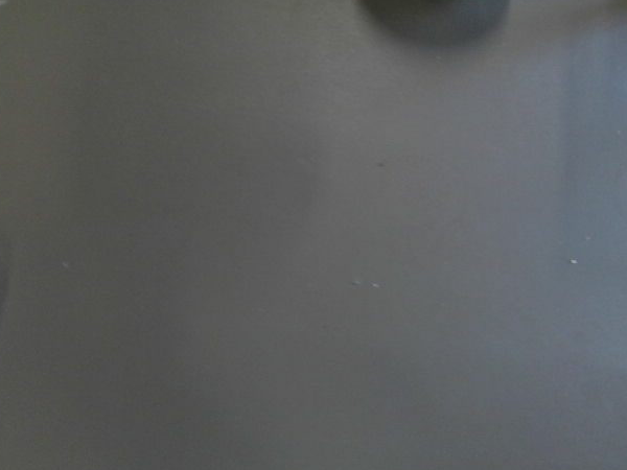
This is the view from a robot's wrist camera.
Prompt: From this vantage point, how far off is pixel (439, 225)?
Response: Estimated at 35.7 cm.

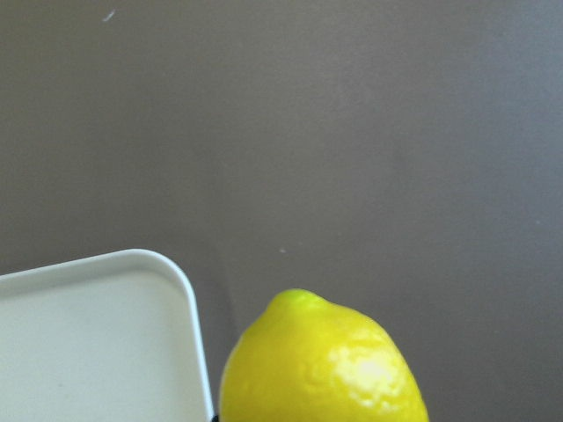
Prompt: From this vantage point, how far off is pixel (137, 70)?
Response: Estimated at 26.0 cm.

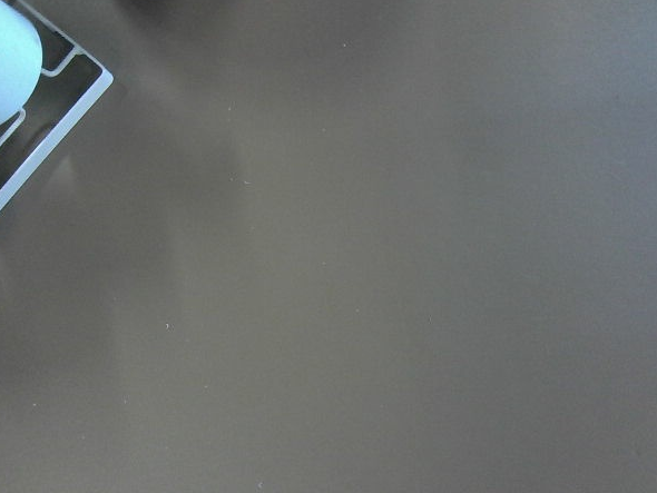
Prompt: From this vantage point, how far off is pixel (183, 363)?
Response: Estimated at 33.9 cm.

